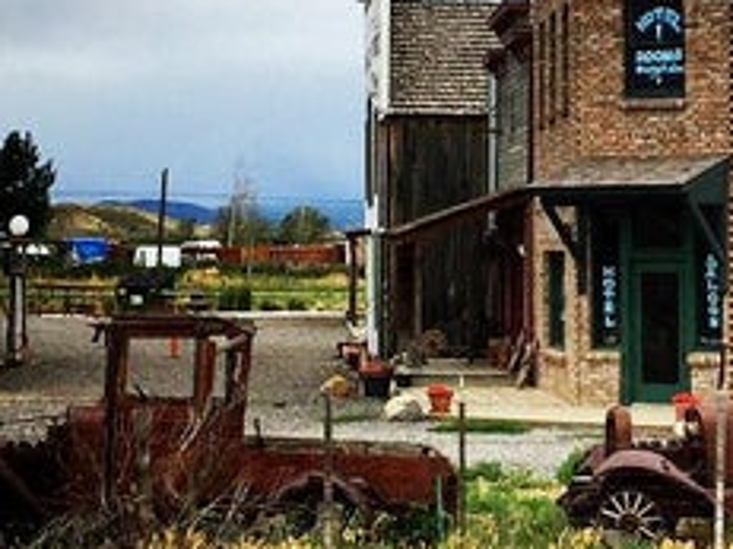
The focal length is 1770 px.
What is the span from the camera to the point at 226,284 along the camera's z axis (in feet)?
227

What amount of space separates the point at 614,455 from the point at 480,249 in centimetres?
2188

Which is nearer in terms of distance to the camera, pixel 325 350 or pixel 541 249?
pixel 541 249

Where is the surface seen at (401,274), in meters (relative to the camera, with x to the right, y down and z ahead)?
(0.74, 0.00, 37.31)

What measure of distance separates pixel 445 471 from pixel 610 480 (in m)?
1.30

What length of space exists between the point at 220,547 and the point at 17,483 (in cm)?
209

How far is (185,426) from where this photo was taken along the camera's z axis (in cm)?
1365

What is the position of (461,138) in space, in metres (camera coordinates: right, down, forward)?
(1.97, -2.84, 37.00)

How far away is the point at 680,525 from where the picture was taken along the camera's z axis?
47.8 ft

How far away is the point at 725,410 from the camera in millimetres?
13787

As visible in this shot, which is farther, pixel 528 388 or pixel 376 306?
pixel 376 306

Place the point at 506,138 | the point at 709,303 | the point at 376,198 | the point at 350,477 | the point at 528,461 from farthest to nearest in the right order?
1. the point at 376,198
2. the point at 506,138
3. the point at 709,303
4. the point at 528,461
5. the point at 350,477

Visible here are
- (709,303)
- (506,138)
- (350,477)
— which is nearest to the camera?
(350,477)

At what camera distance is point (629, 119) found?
2523cm

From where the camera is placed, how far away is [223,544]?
12.6 meters

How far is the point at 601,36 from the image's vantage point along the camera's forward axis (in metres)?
25.4

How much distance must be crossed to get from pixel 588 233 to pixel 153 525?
14.8 meters

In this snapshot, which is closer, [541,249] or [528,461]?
[528,461]

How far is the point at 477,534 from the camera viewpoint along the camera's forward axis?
13.4 metres

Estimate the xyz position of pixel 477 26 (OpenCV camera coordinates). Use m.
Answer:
(2.42, -5.44, 38.93)

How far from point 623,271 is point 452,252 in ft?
37.9

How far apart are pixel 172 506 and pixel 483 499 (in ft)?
12.4

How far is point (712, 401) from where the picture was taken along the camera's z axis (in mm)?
13939
